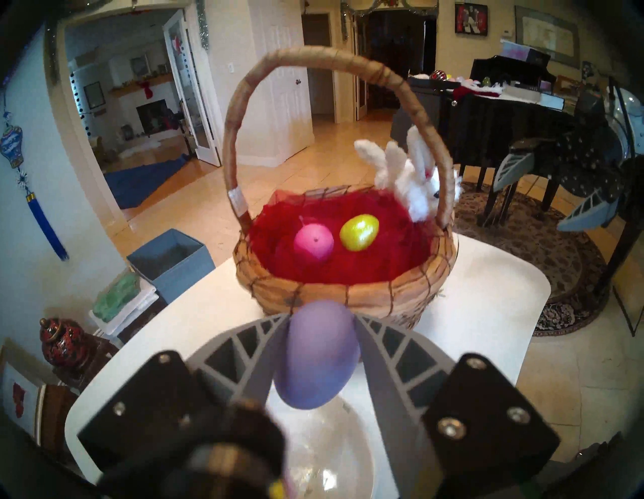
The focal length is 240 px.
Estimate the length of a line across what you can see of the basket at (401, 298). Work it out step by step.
Actual span ~ 22.1 cm
Edges: (227, 190), (454, 184)
Span in the image = sqrt((454 - 227)**2 + (190 - 184)**2) = 227 px
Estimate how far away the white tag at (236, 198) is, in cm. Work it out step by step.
Actual span ~ 2.8 cm
Edges: (232, 189), (243, 213)
Span in the image = sqrt((243 - 232)**2 + (213 - 189)**2) = 26 px
Depth = focal length * actual span / span in the image = 240 * 2.8 / 26 = 25.8 cm
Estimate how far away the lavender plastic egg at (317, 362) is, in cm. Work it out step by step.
Actual span ~ 5.6 cm
Edges: (304, 409), (335, 302)
Span in the image = sqrt((335 - 304)**2 + (409 - 302)**2) = 111 px
Depth = focal length * actual span / span in the image = 240 * 5.6 / 111 = 12.1 cm
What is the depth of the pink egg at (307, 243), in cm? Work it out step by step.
Actual span ~ 3.9 cm
Edges: (293, 243), (333, 243)
Span in the image = 333 - 293 = 40 px
Depth = focal length * actual span / span in the image = 240 * 3.9 / 40 = 23.4 cm
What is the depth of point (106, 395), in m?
0.24
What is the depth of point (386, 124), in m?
4.25
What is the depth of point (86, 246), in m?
0.97
